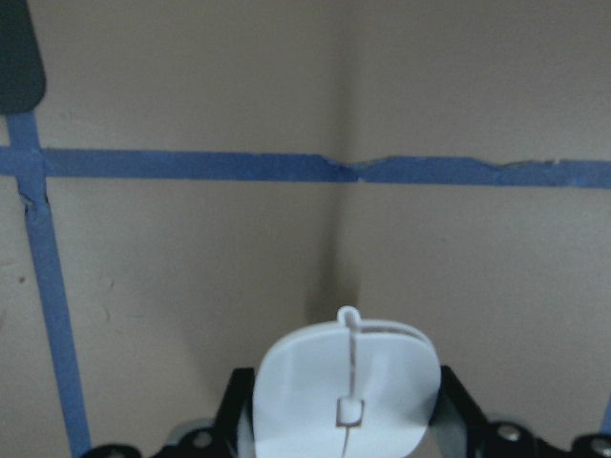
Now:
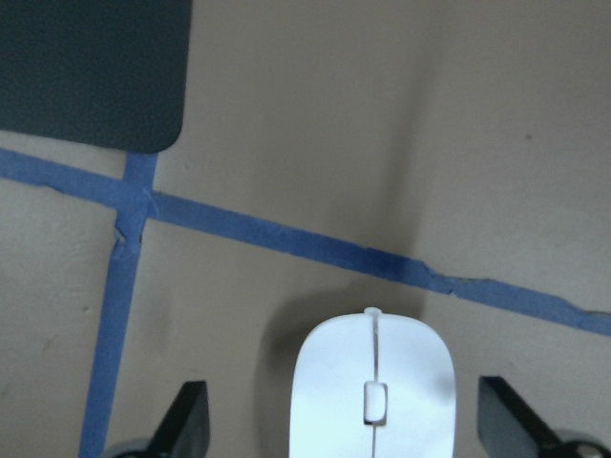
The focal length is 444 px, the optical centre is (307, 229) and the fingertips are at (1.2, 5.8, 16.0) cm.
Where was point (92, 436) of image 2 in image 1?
[70, 401]
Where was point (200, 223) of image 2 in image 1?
[96, 170]
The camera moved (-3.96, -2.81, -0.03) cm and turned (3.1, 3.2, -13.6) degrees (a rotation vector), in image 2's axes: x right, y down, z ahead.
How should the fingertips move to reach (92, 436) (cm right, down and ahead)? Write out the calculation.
In image 1: (70, 401)
Lens distortion: small
Corrected for the turn = (70, 401) rotated by (-3.1, -3.2, 13.6) degrees = (-7, 368)
Parallax in x = -7 - 92 = -99 px
Pixels from centre = -7 - 307 = -314 px
Depth = (focal length · move right - pixels from centre · move ahead) / parallax = (444 · (-3.96) - (-314) · (-0.03)) / (-99) = (-1758.24 - 9.42) / (-99) = -1767.66 / (-99) = 17.9 cm
Right of the camera = (x - centre x) · depth / focal length = (92 - 307) · 17.9 / 444 = -8.7 cm
Down from the camera = (y - centre y) · depth / focal length = (436 - 229) · 17.9 / 444 = 8.3 cm
Offset = (right, down, depth) - fingertips = (-8.7, 8.3, 17.9) - (1.2, 5.8, 16.0) = (-9.9, 2.5, 1.9) cm
Between the fingers? no
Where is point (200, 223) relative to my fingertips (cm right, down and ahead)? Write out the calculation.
In image 1: (96, 170)
Lens distortion: small
Corrected for the turn = (96, 170) rotated by (-3.1, -3.2, 13.6) degrees = (85, 141)
Parallax in x = 85 - 200 = -115 px
Pixels from centre = 85 - 307 = -222 px
Depth = (focal length · move right - pixels from centre · move ahead) / parallax = (444 · (-3.96) - (-222) · (-0.03)) / (-115) = (-1758.24 - 6.66) / (-115) = -1764.9 / (-115) = 15.3 cm
Right of the camera = (x - centre x) · depth / focal length = (200 - 307) · 15.3 / 444 = -3.7 cm
Down from the camera = (y - centre y) · depth / focal length = (223 - 229) · 15.3 / 444 = -0.2 cm
Offset = (right, down, depth) - fingertips = (-3.7, -0.2, 15.3) - (1.2, 5.8, 16.0) = (-4.9, -6.0, -0.7) cm
Between the fingers? no
